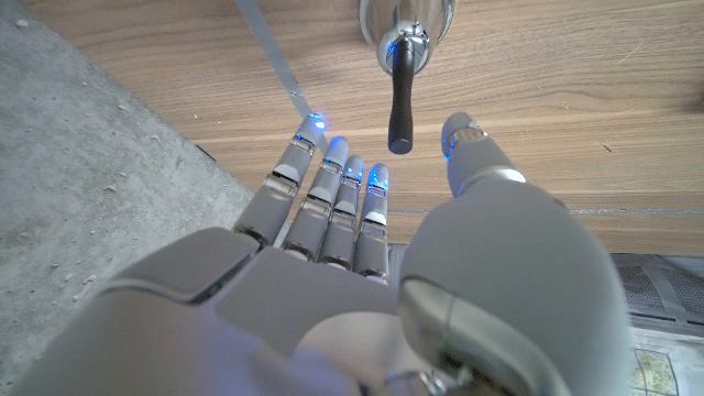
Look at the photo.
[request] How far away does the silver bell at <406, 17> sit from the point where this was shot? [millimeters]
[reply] 172 mm.
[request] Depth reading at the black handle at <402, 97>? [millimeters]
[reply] 159 mm.
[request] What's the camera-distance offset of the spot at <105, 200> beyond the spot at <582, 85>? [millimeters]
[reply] 57 mm.
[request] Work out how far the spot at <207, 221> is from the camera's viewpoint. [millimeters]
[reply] 442 mm.
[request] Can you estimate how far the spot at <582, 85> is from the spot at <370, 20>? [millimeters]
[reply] 218 mm.
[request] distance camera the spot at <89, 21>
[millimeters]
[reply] 239 mm.
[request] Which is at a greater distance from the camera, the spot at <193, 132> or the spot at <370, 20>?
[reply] The spot at <193, 132>.
